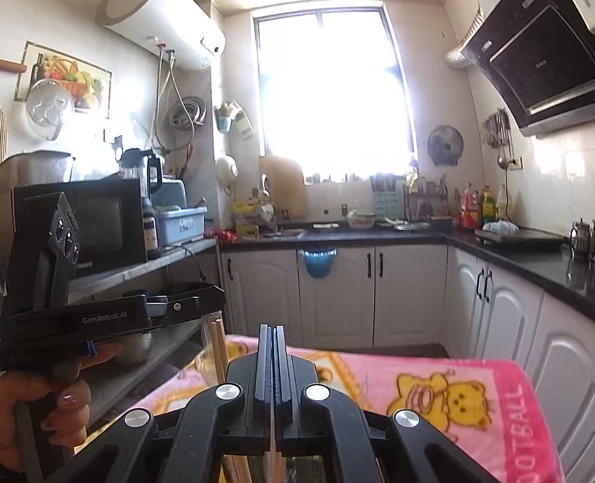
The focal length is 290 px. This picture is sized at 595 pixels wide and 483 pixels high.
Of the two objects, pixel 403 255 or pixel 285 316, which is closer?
pixel 403 255

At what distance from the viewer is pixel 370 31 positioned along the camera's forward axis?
1.917 m

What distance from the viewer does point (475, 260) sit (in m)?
1.101

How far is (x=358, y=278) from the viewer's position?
1500 millimetres

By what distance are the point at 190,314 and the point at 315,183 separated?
1.938 m

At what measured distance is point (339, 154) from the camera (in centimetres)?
204.4

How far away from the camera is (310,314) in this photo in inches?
61.91

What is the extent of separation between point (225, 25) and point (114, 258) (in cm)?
232.6

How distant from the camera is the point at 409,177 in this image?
186.9 centimetres

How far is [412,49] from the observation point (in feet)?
5.879

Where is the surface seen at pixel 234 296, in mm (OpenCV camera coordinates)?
(-360, 319, 1616)

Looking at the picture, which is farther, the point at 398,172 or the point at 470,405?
the point at 398,172

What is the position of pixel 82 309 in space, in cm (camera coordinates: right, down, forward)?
(-10.8, 3.3, 11.3)

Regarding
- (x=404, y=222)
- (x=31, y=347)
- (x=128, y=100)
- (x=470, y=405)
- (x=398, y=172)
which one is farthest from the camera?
(x=398, y=172)

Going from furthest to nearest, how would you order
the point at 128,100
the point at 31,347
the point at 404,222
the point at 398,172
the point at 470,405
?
1. the point at 398,172
2. the point at 404,222
3. the point at 128,100
4. the point at 470,405
5. the point at 31,347

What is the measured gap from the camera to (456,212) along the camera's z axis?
175.8 cm

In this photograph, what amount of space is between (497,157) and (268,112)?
1714mm

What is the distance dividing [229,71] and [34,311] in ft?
7.840

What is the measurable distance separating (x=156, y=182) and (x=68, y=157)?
47.0cm

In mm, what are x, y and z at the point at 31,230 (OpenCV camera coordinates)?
(-161, -11, 120)

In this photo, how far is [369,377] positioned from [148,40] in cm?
179.4

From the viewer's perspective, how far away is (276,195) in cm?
203.1
